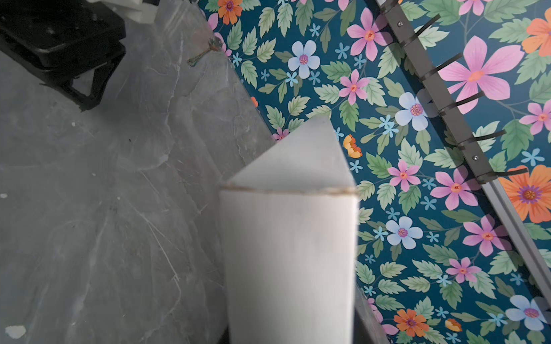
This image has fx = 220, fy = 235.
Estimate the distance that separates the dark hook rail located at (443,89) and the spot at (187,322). 56.9 cm
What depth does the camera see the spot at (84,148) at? 31.7 cm
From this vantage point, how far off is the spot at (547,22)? 32.9 cm
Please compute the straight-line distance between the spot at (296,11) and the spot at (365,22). 17.5 cm
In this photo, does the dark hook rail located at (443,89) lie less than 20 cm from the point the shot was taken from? No
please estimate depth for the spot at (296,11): 53.8 cm
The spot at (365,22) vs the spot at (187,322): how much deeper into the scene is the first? 15.4 cm
